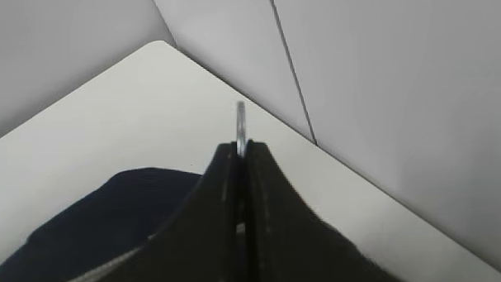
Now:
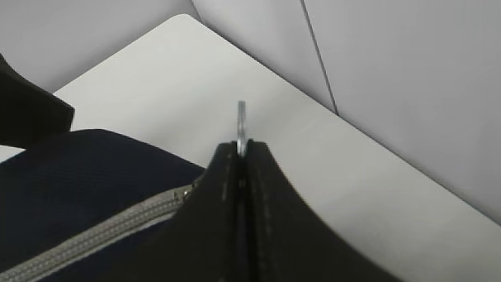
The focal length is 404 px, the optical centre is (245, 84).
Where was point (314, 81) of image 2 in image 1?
[292, 109]
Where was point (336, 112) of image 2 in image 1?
[314, 142]
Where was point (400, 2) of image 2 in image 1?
[380, 47]
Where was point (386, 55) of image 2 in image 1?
[366, 93]
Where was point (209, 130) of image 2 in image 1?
[189, 160]
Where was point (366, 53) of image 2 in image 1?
[346, 89]
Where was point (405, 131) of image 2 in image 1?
[383, 163]
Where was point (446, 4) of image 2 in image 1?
[423, 52]
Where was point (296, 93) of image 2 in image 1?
[275, 123]
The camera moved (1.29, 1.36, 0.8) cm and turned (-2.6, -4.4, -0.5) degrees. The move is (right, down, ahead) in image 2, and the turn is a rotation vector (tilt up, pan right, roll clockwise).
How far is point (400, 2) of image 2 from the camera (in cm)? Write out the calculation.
In image 1: (380, 47)
Lens distortion: small
Corrected for the turn = (380, 47) rotated by (2.6, 4.4, 0.5) degrees = (417, 28)
Shift in y = 28 - 2 = 26 px
Pixels from centre = 28 - 84 = -56 px
Depth = (focal length · move down - pixels from centre · move ahead) / shift = (404 · 1.36 - (-56) · 0.8) / 26 = (549.44 - (-44.8)) / 26 = 594.24 / 26 = 22.9 cm
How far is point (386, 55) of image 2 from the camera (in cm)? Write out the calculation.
In image 1: (366, 93)
Lens distortion: small
Corrected for the turn = (366, 93) rotated by (2.6, 4.4, 0.5) degrees = (401, 76)
Shift in y = 76 - 55 = 21 px
Pixels from centre = 76 - 84 = -8 px
Depth = (focal length · move down - pixels from centre · move ahead) / shift = (404 · 1.36 - (-8) · 0.8) / 21 = (549.44 - (-6.4)) / 21 = 555.84 / 21 = 26.5 cm
